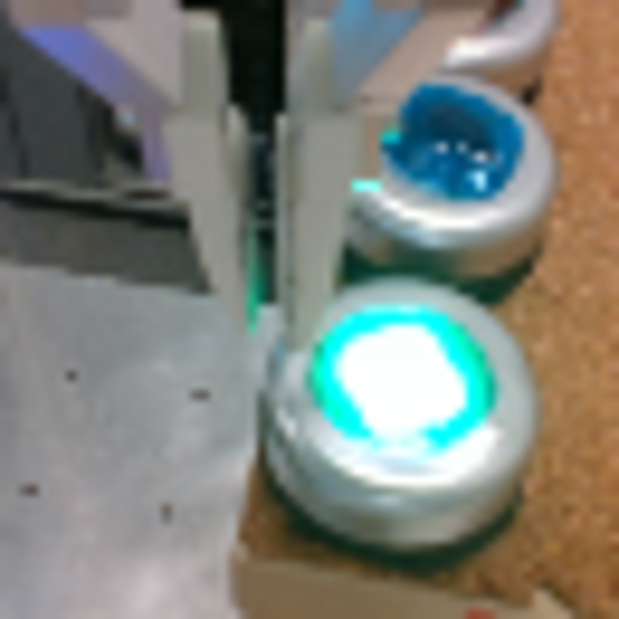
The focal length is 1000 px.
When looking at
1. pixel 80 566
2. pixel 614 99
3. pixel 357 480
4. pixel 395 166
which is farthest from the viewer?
pixel 80 566

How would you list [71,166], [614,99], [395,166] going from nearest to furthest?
[395,166] → [614,99] → [71,166]

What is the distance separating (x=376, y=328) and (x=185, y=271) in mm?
1636

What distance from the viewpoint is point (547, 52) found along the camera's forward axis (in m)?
0.334

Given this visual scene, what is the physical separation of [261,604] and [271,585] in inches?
0.54

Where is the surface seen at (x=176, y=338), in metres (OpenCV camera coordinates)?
(-0.110, 0.024, 0.824)

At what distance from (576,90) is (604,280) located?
0.287 ft

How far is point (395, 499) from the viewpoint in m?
0.232

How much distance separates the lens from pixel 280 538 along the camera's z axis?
259 millimetres

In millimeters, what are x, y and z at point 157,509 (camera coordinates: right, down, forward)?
(-111, 146, 734)

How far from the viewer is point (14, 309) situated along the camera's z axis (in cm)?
83.5

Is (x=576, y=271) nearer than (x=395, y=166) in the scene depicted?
No

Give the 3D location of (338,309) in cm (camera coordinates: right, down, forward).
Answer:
(0.7, 0.0, 25.3)

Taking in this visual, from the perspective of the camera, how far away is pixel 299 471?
239 millimetres

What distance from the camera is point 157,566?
2.328ft

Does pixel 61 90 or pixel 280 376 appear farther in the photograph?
pixel 61 90

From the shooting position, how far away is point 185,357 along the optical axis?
81.2cm

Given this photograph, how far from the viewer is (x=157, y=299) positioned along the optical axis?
0.845 meters

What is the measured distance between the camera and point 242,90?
1.812m

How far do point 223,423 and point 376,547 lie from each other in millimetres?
531

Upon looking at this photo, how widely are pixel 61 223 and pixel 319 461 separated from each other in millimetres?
1771

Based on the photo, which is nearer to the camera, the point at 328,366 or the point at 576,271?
the point at 328,366

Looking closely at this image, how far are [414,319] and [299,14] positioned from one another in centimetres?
92.1
